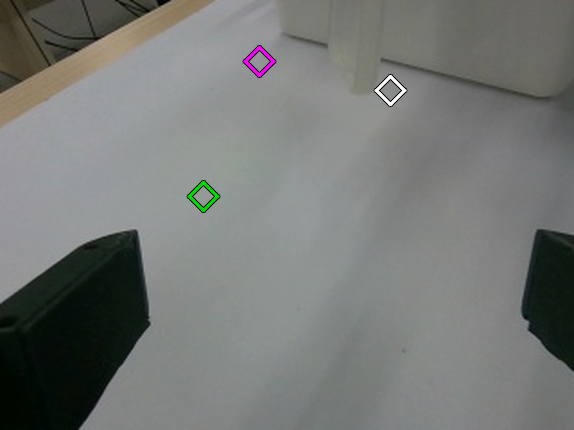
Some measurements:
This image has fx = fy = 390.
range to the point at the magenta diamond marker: 37.2 cm.
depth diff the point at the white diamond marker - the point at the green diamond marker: 6.0 cm.
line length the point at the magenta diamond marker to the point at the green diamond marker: 17.5 cm.
